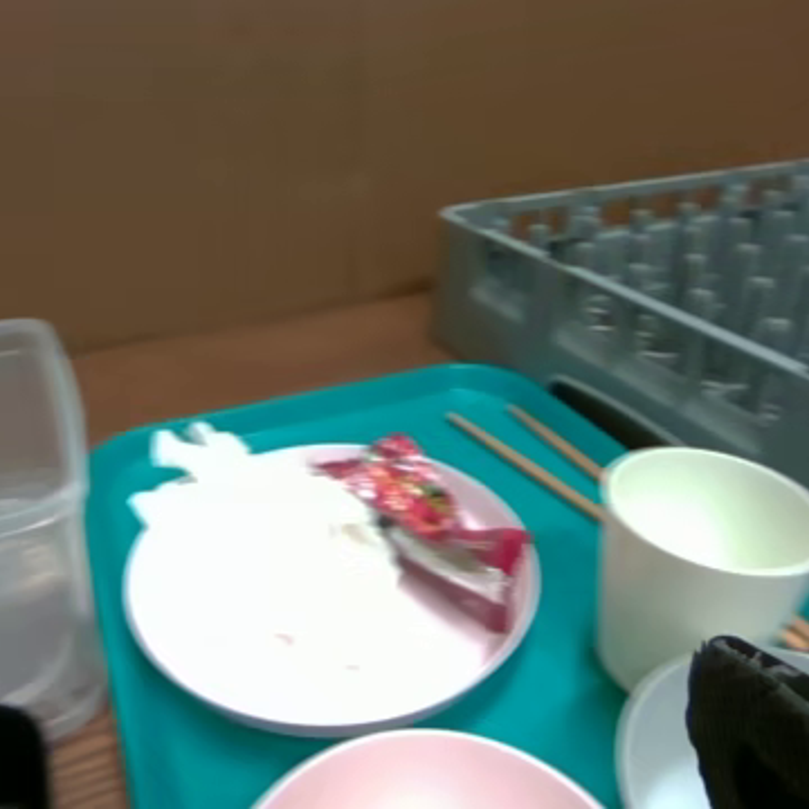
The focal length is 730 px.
> If you covered the left half of this photo with your hand, would most of the white plate at (239, 673) still be visible?
No
> If the robot turned its wrist camera as little as possible so that the white plate at (239, 673) just slipped out of view, would it turn left or right?
Right
